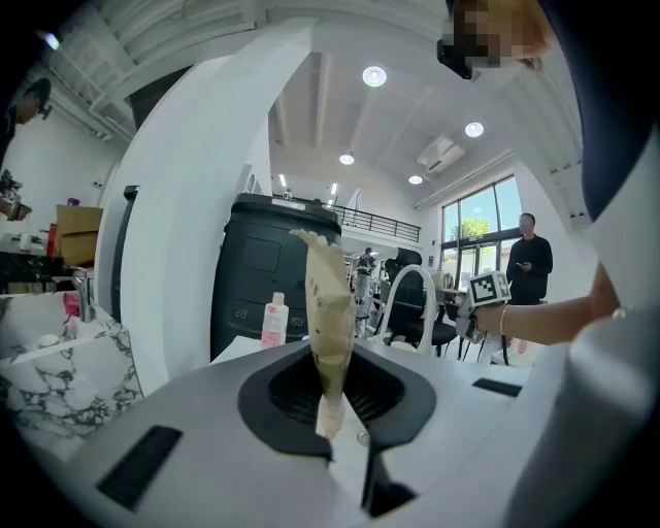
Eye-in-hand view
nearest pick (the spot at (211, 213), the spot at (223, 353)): the spot at (223, 353)
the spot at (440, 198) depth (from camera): 521 centimetres
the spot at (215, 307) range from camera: 54 centimetres
